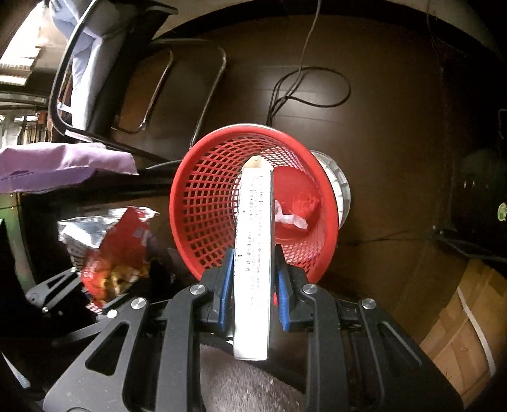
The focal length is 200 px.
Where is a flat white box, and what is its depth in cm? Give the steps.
Location: (253, 247)
Opposite edges: (233, 258), (274, 258)
Size in the image = 274 - 233 = 41 px
Real size ≈ 1.9 cm
Distance = focal length * real size / size in the image = 200 * 1.9 / 41 = 9.3 cm
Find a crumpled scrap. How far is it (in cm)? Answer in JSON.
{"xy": [292, 215], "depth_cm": 30.9}
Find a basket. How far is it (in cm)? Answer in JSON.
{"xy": [206, 206], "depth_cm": 29.6}
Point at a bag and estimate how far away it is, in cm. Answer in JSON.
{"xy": [114, 244], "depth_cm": 11.2}
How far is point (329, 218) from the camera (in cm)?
16.3
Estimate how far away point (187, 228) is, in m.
0.267
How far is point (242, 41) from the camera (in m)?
0.619
